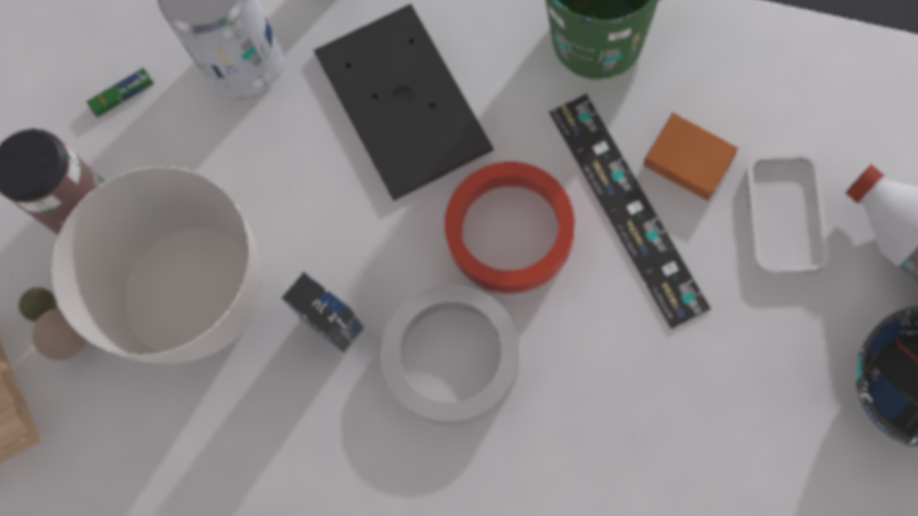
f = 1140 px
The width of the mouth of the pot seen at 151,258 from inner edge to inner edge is 5.3 inches.
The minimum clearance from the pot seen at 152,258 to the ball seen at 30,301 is 1.8 inches.
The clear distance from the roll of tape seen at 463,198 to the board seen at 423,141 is 0.7 inches.
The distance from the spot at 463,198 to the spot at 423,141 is 2.6 inches.
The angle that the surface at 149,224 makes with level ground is 75 degrees.
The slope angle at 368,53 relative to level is 0 degrees.
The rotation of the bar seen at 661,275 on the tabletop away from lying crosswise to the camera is 64 degrees.
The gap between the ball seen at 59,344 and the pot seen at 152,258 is 0.9 inches.
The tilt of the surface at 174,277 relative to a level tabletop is 0 degrees.
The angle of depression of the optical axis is 73 degrees.
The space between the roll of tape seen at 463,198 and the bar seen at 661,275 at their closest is 0.9 inches.
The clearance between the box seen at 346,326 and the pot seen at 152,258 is 0.8 inches.
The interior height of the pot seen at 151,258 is 3.6 inches.
